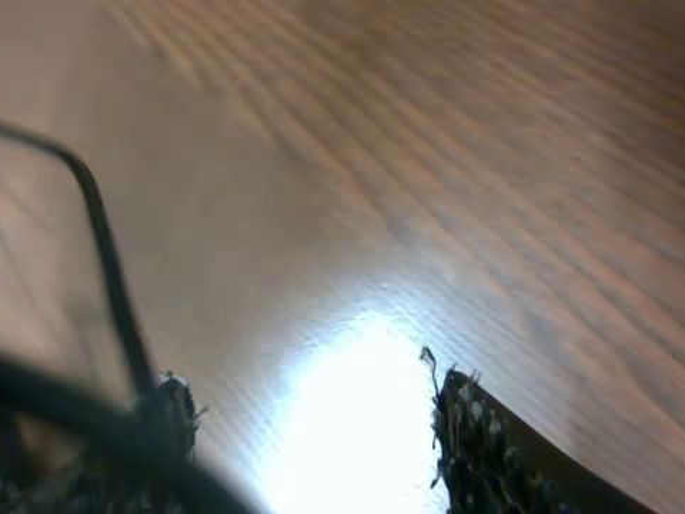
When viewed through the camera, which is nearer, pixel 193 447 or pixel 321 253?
pixel 321 253

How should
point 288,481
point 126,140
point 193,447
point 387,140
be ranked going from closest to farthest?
1. point 387,140
2. point 288,481
3. point 193,447
4. point 126,140

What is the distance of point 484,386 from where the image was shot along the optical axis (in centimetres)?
23.1

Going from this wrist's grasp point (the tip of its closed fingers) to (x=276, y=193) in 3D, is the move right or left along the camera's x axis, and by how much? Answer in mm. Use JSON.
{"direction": "left", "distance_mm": 32}

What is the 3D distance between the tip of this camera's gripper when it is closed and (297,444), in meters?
0.20

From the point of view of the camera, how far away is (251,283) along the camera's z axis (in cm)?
29.0

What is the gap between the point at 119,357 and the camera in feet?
1.15

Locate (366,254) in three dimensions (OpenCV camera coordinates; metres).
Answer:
(0.012, -0.001, 0.256)

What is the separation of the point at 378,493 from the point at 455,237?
0.479 feet

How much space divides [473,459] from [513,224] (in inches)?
6.33

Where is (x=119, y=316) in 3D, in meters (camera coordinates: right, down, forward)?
(-0.174, 0.046, 0.347)

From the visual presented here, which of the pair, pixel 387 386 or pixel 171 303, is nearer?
pixel 387 386

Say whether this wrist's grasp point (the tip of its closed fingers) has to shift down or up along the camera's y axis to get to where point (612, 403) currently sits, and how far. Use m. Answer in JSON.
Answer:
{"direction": "down", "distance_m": 0.029}

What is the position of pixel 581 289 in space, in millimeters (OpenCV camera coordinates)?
(104, 14, 213)

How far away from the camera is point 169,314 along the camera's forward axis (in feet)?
1.06

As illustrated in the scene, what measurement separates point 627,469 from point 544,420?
0.115 feet

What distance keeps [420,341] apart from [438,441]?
5.2cm

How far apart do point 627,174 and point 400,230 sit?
0.332 feet

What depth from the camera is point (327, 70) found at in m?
0.26

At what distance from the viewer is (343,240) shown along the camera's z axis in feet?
0.86

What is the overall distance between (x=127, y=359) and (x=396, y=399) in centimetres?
21.5

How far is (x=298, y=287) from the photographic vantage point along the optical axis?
0.904 feet

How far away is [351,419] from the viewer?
0.864 feet

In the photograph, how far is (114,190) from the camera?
0.34 metres

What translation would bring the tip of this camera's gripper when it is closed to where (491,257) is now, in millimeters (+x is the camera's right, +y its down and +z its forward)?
(79, -34, 134)

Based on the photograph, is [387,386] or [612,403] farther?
[387,386]

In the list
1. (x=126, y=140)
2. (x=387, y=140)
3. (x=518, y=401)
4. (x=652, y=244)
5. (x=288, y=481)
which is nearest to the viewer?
(x=652, y=244)
